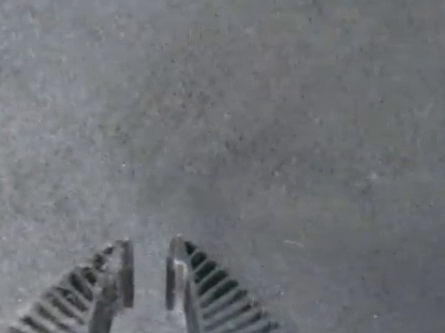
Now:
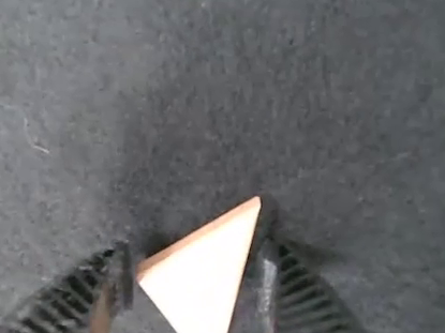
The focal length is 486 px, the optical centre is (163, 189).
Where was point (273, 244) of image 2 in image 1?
moved
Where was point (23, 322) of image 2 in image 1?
on the gripper
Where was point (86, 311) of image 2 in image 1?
on the gripper
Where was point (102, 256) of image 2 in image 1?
on the gripper
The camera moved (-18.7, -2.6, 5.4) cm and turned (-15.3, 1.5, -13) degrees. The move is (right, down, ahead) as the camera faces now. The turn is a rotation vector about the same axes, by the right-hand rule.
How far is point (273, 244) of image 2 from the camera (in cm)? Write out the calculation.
Match in image 1: it moved, so can't triangulate
Depth by eye ~ 11.6 cm
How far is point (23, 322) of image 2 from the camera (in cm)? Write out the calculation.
Match in image 1: it moves with the camera, so can't triangulate
Depth by eye ~ 9.5 cm
